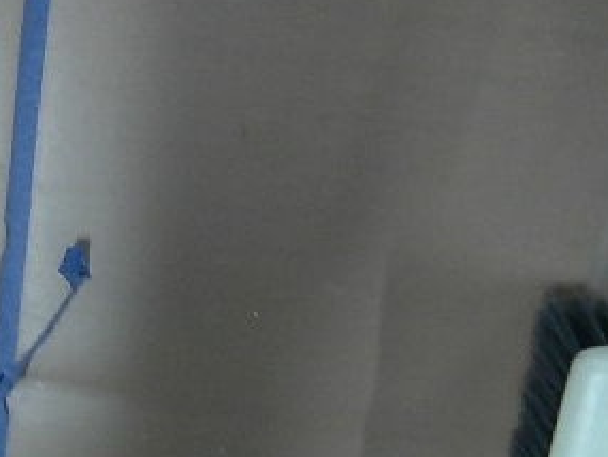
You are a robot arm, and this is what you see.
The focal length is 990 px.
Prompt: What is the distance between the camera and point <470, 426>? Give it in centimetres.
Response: Close to 42.8cm.

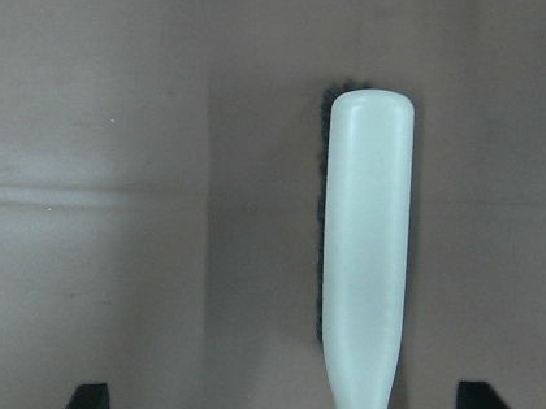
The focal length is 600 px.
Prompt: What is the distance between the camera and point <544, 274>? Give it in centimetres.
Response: Close to 35.2cm.

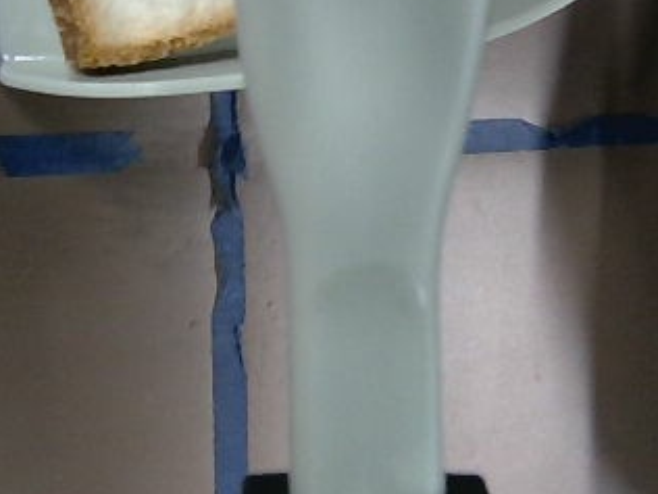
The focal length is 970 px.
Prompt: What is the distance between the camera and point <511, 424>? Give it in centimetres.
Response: Close to 30.9cm.

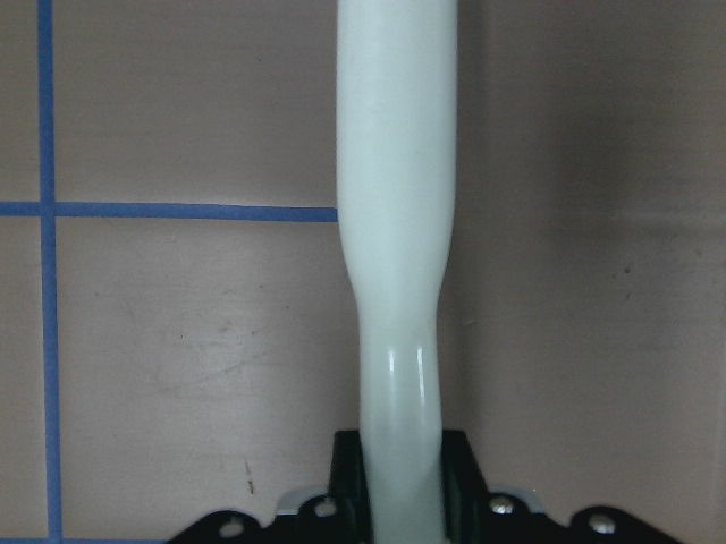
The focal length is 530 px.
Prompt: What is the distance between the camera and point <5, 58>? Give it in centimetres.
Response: Close to 34.7cm.

